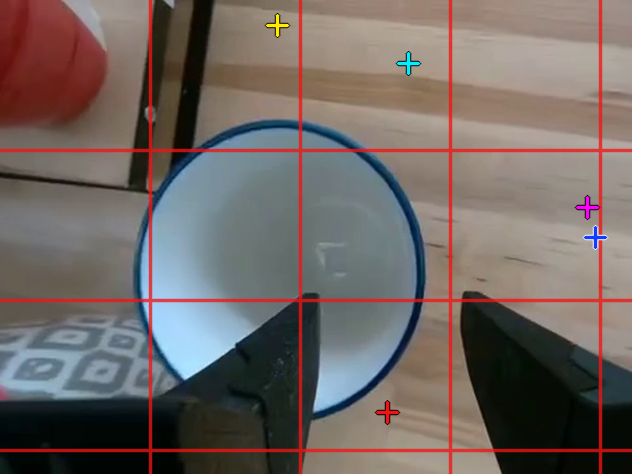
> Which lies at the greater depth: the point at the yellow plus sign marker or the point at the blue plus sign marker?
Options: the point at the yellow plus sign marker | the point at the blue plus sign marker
the point at the yellow plus sign marker
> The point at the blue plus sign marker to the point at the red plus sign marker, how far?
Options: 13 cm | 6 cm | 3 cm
13 cm
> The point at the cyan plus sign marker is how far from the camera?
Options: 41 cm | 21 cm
21 cm
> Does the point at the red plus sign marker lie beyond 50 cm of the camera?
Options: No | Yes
No
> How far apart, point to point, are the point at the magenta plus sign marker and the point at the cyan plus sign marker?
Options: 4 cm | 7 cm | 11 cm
11 cm
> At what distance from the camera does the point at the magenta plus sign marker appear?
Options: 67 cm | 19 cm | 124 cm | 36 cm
19 cm
